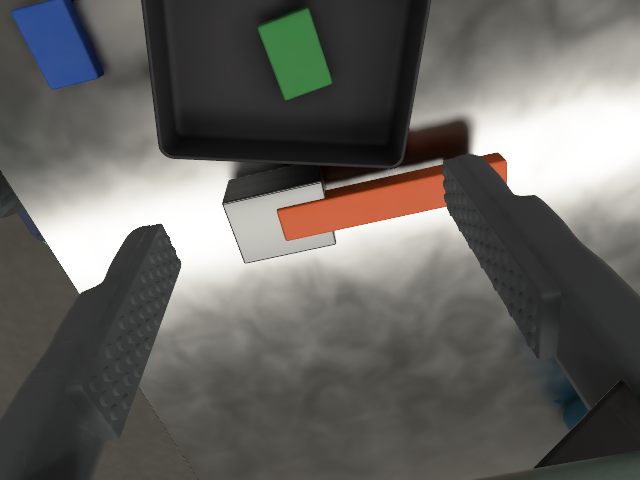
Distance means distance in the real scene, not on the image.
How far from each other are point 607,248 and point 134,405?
1.866 metres

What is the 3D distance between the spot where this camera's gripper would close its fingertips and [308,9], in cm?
23.5

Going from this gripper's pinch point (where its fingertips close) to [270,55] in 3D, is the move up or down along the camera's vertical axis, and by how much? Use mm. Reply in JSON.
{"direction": "up", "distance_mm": 124}

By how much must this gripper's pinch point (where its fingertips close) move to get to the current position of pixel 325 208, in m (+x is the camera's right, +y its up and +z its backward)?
(0.009, 0.017, -0.227)

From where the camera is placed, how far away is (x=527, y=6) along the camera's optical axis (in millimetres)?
337

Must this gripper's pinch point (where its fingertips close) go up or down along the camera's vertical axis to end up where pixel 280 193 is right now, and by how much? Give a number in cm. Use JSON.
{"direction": "up", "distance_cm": 2.9}

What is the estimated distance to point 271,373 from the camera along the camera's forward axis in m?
0.524

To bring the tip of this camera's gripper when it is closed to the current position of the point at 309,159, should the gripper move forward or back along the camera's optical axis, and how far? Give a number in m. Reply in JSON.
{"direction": "forward", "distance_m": 0.213}

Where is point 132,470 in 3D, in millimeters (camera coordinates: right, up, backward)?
(-848, -1043, -2091)

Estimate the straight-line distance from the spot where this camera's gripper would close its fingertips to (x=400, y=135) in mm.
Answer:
234

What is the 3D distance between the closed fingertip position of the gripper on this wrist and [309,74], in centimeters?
23.2

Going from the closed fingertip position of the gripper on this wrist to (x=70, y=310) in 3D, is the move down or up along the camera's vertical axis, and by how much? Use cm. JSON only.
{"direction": "down", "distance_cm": 2.3}

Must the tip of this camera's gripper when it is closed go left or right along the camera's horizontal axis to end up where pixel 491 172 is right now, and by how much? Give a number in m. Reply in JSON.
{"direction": "right", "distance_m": 0.047}

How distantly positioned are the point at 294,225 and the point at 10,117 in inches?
9.30

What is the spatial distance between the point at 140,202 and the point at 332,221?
171 millimetres

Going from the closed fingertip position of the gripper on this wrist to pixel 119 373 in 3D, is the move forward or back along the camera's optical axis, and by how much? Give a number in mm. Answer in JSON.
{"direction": "back", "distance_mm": 39}

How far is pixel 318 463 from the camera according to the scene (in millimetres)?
619

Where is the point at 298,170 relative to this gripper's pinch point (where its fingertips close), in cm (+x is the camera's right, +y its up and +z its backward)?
(-1.3, 5.0, -24.4)

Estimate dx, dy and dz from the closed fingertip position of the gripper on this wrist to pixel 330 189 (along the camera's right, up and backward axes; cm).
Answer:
(1.3, 3.3, -23.6)

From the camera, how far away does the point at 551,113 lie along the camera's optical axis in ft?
1.247
